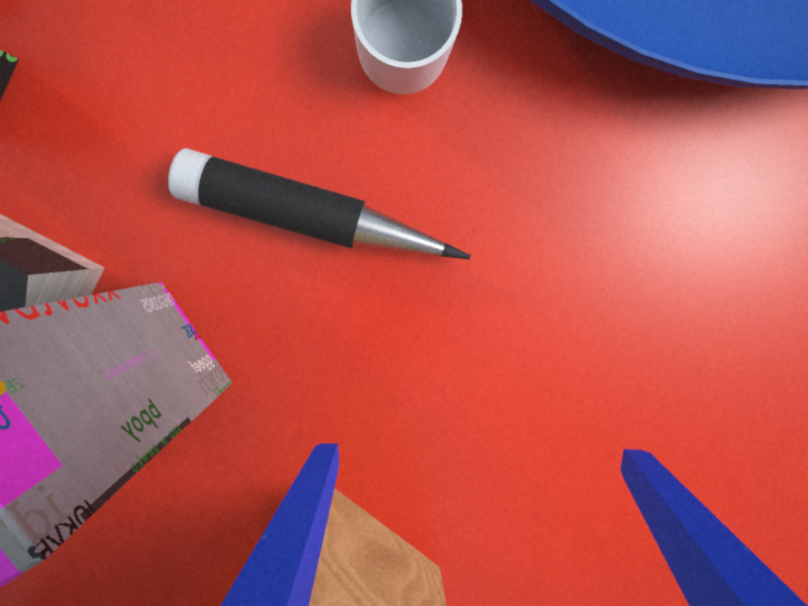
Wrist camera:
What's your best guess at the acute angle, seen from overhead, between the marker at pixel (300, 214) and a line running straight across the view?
16°
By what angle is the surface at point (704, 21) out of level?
19°
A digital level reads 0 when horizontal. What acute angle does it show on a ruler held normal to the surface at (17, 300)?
63°
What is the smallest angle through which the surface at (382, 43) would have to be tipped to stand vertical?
90°
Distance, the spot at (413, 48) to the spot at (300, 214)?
7 centimetres
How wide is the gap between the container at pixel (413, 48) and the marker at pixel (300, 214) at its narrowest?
4 centimetres
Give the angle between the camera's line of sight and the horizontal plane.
83°
